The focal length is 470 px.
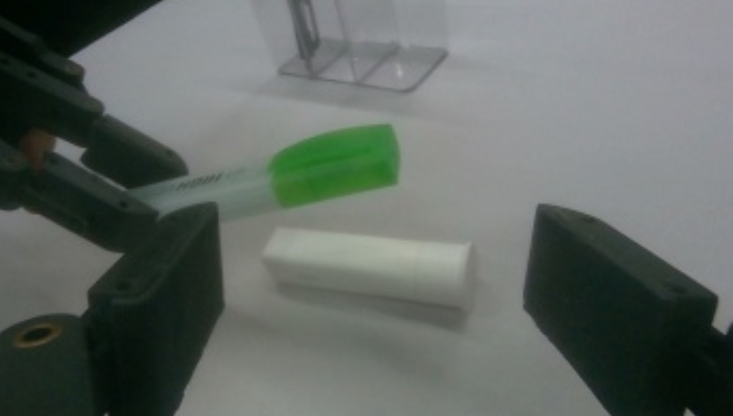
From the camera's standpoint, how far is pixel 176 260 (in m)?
0.072

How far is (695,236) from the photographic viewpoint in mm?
194

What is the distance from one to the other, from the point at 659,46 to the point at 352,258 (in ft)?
0.784

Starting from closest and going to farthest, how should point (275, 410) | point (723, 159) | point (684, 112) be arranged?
1. point (275, 410)
2. point (723, 159)
3. point (684, 112)

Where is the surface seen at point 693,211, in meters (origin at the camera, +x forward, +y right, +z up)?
(0.203, 0.135, -0.001)

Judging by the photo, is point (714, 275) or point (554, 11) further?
point (554, 11)

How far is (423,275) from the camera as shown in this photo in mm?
179

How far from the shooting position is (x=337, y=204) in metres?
0.247

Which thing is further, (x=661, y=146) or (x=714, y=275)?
(x=661, y=146)

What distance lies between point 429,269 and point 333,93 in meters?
0.190

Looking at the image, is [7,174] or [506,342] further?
[506,342]

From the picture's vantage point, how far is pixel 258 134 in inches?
12.28

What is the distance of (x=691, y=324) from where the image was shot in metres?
0.069

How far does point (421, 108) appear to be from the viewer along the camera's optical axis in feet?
0.968

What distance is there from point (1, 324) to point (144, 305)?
9.48 inches

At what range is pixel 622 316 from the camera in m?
0.076

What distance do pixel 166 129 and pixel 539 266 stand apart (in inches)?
12.48

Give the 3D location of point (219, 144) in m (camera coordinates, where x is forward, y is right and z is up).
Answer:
(0.313, -0.101, 0.044)

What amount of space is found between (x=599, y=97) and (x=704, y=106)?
47 millimetres

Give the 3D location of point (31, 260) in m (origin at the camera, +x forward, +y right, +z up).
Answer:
(0.265, -0.202, -0.032)

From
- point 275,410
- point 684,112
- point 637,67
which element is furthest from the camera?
point 637,67

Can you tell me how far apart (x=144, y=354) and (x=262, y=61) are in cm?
36.6

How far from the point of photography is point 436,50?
1.053ft
